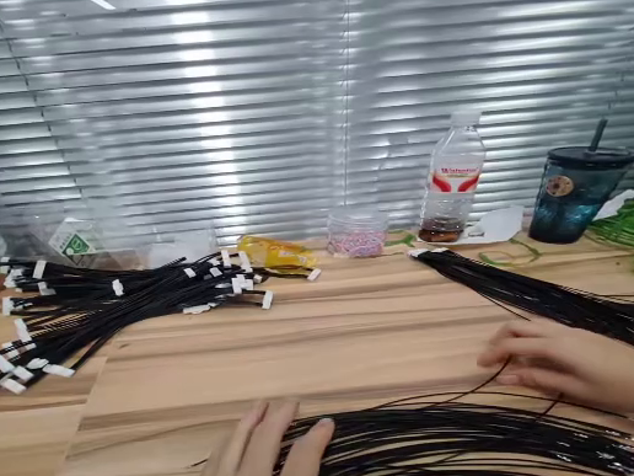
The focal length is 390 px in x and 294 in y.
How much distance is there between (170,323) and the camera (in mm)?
393

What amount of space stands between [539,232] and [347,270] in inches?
11.63

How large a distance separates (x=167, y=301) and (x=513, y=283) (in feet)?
1.30

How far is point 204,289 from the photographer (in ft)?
1.46

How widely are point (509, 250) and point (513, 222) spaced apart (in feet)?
0.25

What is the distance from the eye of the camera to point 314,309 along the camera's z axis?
1.373 feet

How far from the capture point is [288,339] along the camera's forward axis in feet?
1.19

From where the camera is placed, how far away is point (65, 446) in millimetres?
248

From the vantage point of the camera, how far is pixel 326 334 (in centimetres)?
37.4

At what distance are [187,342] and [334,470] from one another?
19.7 cm

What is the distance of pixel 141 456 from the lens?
0.787ft

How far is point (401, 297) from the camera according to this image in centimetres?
44.5

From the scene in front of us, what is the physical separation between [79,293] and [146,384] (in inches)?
8.38

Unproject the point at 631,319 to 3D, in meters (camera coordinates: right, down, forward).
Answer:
(0.296, 0.105, 0.397)

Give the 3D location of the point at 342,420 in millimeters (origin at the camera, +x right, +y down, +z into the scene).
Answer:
(20, 181, 275)

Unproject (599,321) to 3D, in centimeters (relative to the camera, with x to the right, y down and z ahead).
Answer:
(26.6, 10.7, 39.4)

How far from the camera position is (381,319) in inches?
15.77

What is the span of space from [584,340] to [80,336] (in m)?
0.45
